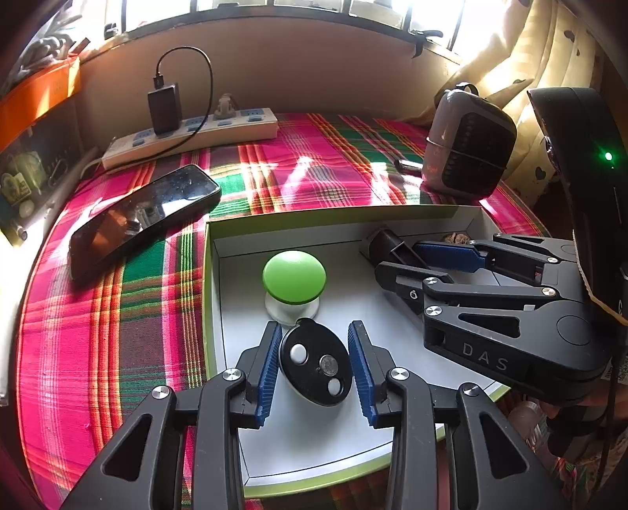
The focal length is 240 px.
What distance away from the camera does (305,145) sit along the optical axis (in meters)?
0.29

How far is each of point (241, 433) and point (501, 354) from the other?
122mm

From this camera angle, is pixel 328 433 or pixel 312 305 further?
pixel 312 305

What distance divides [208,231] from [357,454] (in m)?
0.15

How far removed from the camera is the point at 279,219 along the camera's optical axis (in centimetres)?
15.0

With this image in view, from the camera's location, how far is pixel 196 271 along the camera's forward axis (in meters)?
0.16

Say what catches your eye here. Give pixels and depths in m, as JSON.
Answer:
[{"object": "oval black remote", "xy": [316, 363], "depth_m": 0.107}, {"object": "white box", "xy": [275, 451], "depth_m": 0.096}]

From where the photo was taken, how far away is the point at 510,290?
0.258 feet

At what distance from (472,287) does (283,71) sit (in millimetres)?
458

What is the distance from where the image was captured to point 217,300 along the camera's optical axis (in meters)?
0.13

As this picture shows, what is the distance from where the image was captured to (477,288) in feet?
0.30

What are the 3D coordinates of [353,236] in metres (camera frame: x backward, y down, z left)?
(-0.181, -0.023, -0.030)

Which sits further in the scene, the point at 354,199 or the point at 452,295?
the point at 354,199

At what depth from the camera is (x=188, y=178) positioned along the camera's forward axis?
0.666 ft

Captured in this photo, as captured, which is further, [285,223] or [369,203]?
[369,203]

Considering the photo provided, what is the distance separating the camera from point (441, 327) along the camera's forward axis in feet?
0.27

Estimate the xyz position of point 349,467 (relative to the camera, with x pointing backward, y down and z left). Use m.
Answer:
(-0.074, 0.084, -0.015)

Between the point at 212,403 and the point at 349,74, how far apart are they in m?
0.53
